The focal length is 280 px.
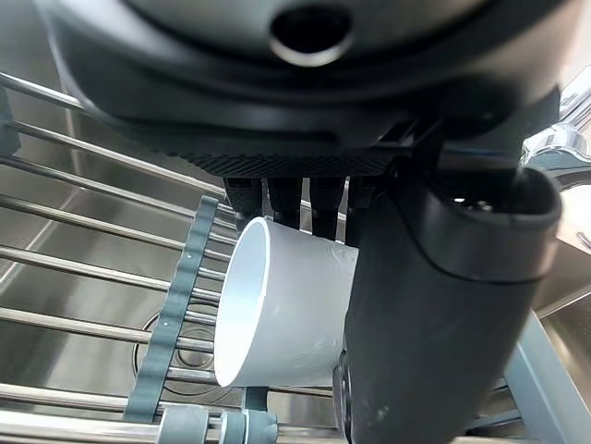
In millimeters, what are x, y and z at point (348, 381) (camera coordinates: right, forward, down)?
(12, 90, 47)

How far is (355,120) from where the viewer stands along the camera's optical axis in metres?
0.050

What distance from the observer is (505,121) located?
0.167 ft

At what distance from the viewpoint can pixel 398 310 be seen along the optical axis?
62 millimetres

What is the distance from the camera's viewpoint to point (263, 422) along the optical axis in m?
0.109

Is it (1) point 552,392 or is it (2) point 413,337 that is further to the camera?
(1) point 552,392

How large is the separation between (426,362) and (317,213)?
0.320 feet

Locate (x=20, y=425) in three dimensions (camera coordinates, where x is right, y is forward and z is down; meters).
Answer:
(-0.092, 0.086, 0.060)

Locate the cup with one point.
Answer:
[278, 315]

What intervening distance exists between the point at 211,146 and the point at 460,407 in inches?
3.15

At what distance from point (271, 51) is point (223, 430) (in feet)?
0.393

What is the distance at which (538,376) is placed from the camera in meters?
0.154

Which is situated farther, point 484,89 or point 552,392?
point 552,392

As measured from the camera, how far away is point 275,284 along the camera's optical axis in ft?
0.315

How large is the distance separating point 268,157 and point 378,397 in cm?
7.0

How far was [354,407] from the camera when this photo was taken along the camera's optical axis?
86mm

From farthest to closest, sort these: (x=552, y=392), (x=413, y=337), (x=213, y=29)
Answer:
(x=552, y=392), (x=413, y=337), (x=213, y=29)

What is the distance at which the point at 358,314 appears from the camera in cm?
7.5
